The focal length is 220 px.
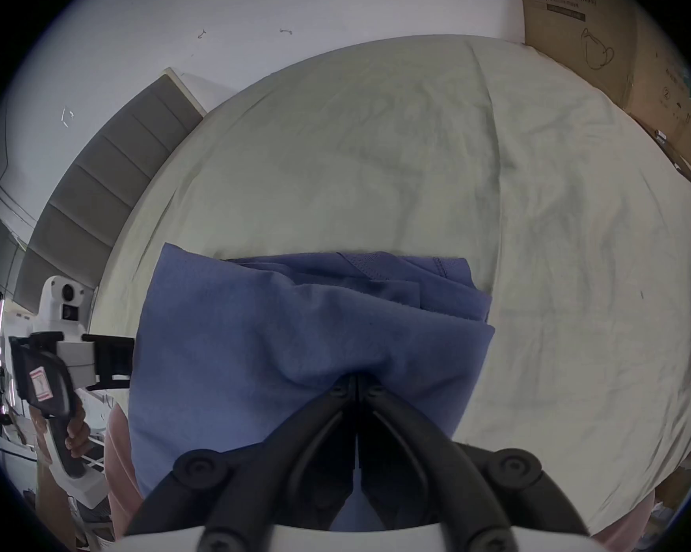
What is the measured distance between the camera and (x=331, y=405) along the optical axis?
2.94 inches

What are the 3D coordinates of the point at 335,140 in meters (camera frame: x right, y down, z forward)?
(-0.012, -0.139, 0.204)

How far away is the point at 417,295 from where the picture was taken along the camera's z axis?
0.114 meters

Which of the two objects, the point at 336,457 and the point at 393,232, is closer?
the point at 336,457

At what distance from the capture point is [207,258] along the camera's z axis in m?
0.133

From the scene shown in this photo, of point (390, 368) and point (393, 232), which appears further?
point (393, 232)

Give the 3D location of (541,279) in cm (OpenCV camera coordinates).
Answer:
(11.0, 0.1, 9.4)

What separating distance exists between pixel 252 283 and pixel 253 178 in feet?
0.541

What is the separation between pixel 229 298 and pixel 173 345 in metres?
0.066

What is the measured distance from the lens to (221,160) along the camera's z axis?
30.0 cm

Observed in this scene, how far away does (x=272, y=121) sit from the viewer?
0.981 feet

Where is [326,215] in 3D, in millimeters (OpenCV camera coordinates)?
(-14, -44, 161)

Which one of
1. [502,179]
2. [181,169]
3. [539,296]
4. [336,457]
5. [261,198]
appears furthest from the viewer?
[181,169]

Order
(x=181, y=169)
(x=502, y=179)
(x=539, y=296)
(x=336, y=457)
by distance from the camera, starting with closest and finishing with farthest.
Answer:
(x=336, y=457)
(x=539, y=296)
(x=502, y=179)
(x=181, y=169)

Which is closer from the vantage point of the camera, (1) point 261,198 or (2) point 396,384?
(2) point 396,384

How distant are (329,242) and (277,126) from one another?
0.256 metres

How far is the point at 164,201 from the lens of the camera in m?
0.346

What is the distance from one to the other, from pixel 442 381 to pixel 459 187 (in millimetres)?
124

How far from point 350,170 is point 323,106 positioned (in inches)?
7.11

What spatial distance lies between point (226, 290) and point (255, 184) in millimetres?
145

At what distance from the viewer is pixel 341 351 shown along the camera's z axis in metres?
0.100

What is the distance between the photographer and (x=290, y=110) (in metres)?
0.297

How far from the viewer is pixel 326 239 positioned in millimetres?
151
